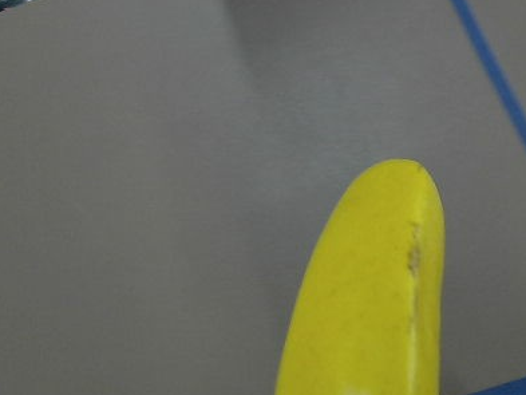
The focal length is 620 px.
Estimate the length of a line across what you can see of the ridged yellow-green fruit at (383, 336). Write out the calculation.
Real span ≈ 3.4 cm
Edges: (288, 334), (438, 338)
Span in the image = √((438 − 288)² + (338 − 334)²) = 150 px
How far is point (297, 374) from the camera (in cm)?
13.4
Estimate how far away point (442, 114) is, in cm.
40.3
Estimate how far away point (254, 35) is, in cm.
47.4
